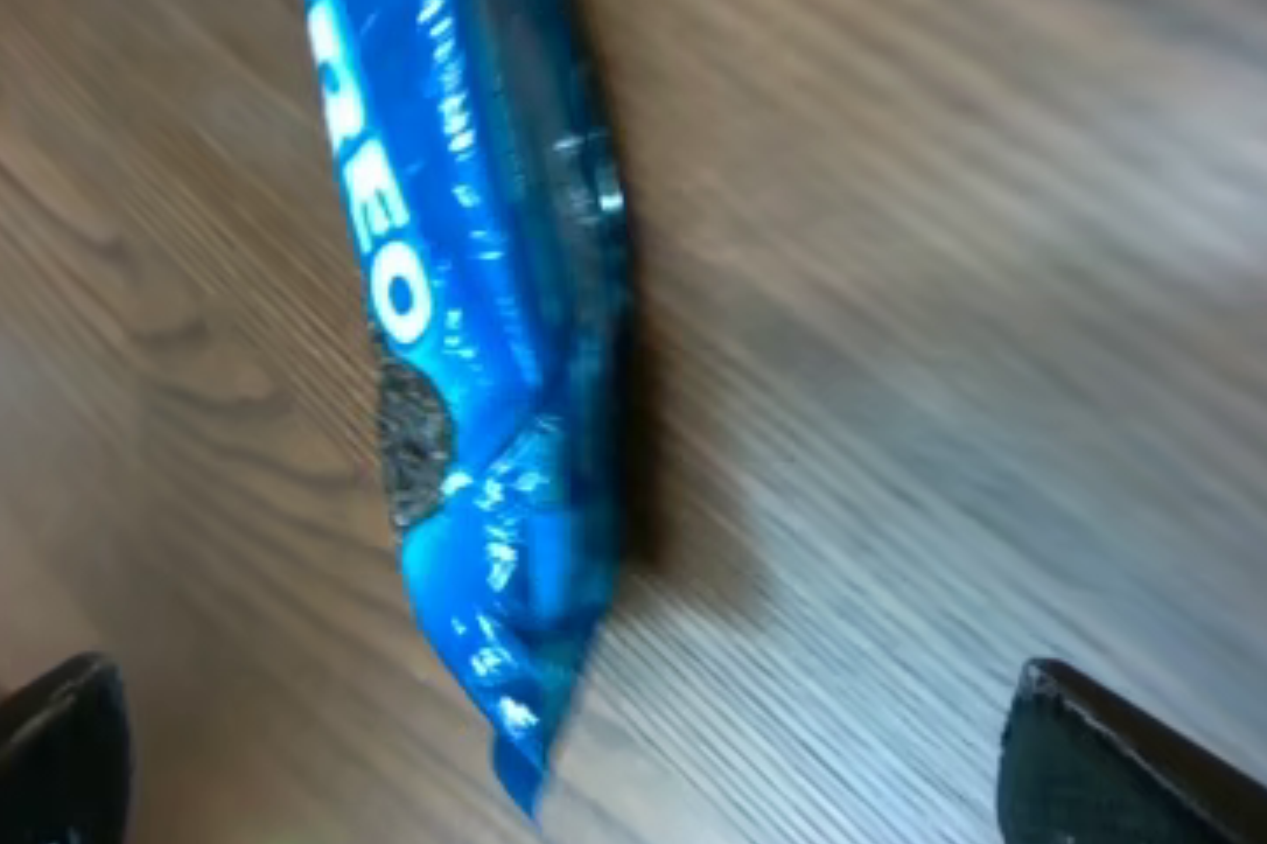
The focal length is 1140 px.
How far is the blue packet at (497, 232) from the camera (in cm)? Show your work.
Physical size: about 4.5 cm
Edge pixels: (358, 256), (620, 211)
Size in pixels = sqrt((620 - 358)^2 + (256 - 211)^2) = 266 px
Distance from the camera = focal length * physical size / size in pixels = 1140 * 4.5 / 266 = 19.3 cm
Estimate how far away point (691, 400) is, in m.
0.20
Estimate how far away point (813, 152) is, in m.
0.18
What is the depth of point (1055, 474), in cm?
16.8
